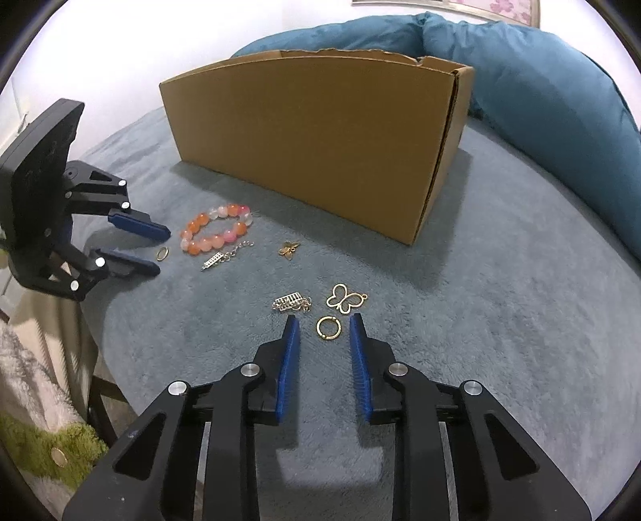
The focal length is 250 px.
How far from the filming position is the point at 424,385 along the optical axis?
6.8cm

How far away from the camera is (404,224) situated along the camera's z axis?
14.3 centimetres

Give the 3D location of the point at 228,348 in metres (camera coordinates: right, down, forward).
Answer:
(-0.050, 0.044, 0.114)

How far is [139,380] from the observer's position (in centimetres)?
9.9

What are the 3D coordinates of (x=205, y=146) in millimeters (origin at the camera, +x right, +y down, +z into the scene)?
(-117, -113, 198)

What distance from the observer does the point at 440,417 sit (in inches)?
2.47

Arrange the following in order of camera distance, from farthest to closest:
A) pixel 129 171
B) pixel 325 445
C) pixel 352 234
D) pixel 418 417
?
1. pixel 129 171
2. pixel 352 234
3. pixel 325 445
4. pixel 418 417

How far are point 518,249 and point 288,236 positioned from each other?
178 millimetres

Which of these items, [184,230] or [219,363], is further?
[184,230]

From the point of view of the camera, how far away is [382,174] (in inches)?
4.93

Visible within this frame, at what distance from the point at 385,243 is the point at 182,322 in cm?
13.5

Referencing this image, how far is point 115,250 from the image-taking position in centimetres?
12.5

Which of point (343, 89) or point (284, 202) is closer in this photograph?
point (343, 89)

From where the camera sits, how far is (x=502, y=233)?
0.536 ft

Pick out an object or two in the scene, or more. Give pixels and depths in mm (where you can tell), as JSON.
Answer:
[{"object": "plain brown cardboard box", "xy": [316, 140], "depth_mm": 131}, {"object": "open wire-outline gold butterfly", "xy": [345, 299]}, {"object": "fuzzy grey-blue blanket", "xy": [500, 320], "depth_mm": 119}, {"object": "smaller solid gold butterfly", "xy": [289, 249], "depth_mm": 154}]

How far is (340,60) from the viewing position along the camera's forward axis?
0.280 ft

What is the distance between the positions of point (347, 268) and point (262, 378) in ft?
0.285

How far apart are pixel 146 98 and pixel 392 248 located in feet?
5.581
